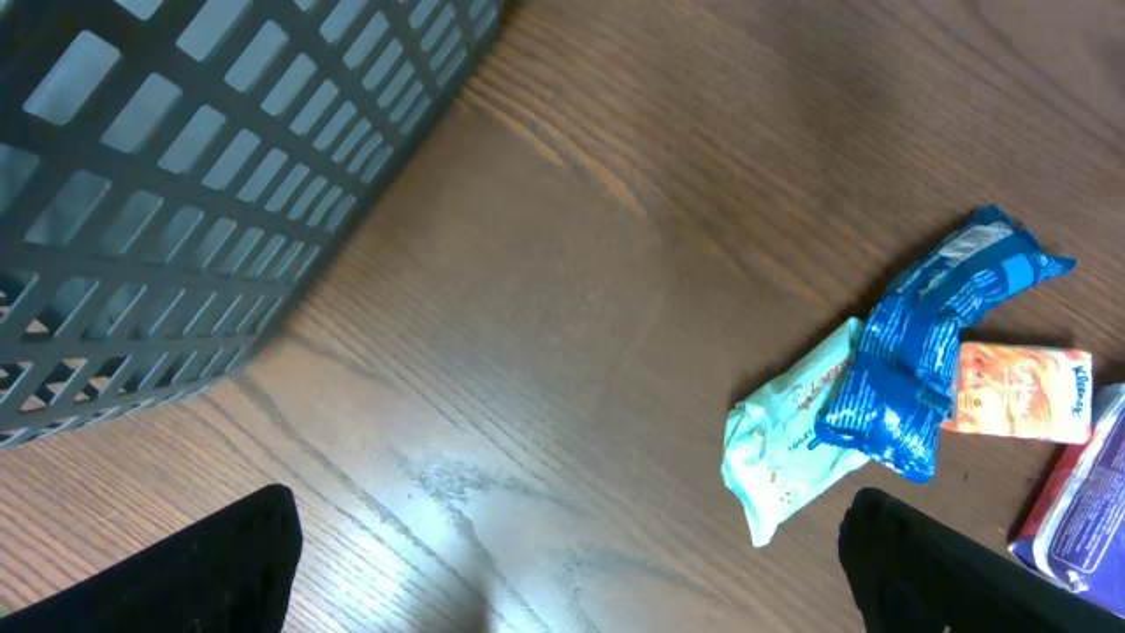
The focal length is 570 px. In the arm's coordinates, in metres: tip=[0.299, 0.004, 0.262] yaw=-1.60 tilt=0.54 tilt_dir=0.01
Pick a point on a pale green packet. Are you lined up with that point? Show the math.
Pale green packet: pixel (783, 466)
Going straight down, the gripper lands at: (574, 406)
Error right in the picture: about 0.120 m
Error up in the picture: about -0.032 m
Picture right, in the arm's axes = (cos(yaw), sin(yaw)) = (cos(-1.60), sin(-1.60)) = (-0.029, -1.000)
Picture up, in the arm's axes = (-sin(yaw), cos(yaw)) = (1.000, -0.029)
Move = error right * picture right + error up * picture up = 0.120 * (-0.029, -1.000) + (-0.032) * (1.000, -0.029) = (-0.035, -0.119) m
Goal = tip + move = (0.299, 0.004) + (-0.035, -0.119) = (0.264, -0.115) m
Distance to move = sqrt((-0.035)^2 + (-0.119)^2) = 0.124 m
Lined up (within 0.02 m)? 0.124 >= 0.02, so no
